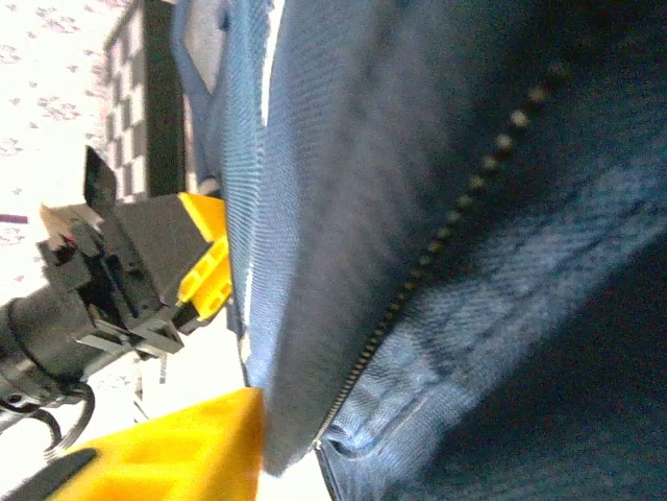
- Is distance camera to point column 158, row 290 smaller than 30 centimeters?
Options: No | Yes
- Yes
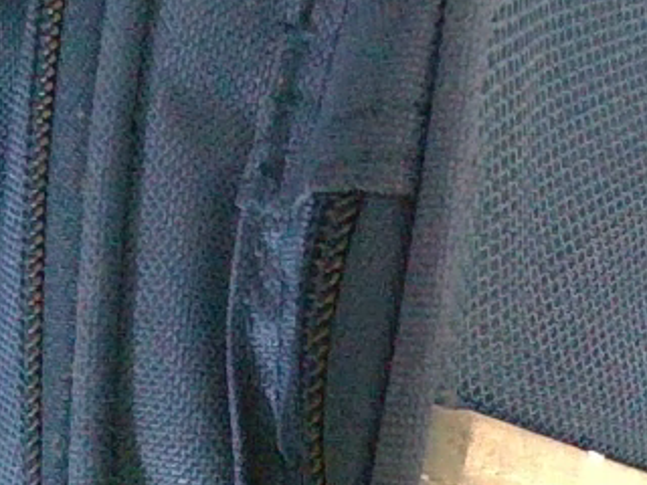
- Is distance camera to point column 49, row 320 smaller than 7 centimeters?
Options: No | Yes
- No
